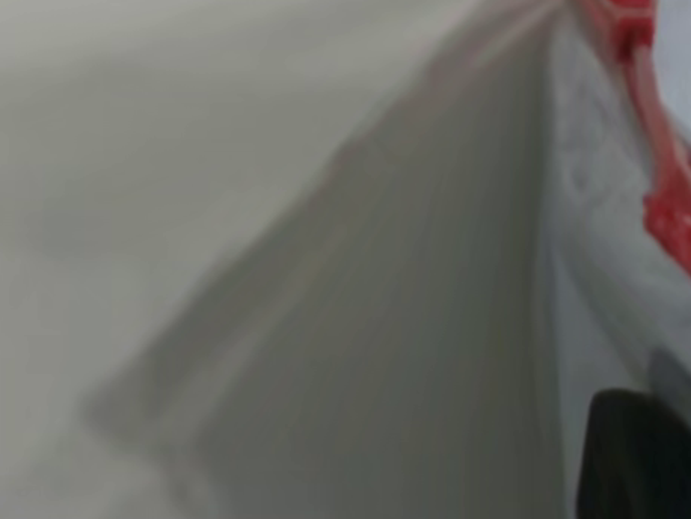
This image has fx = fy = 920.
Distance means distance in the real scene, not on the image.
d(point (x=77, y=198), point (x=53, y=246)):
10 millimeters
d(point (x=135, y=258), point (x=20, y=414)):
33 millimeters
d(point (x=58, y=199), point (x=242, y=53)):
53 millimeters
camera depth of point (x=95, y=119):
165 millimeters
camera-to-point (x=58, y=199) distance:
157 millimeters
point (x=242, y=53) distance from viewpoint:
189 millimeters
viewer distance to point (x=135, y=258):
162 millimeters
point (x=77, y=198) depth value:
159 millimeters
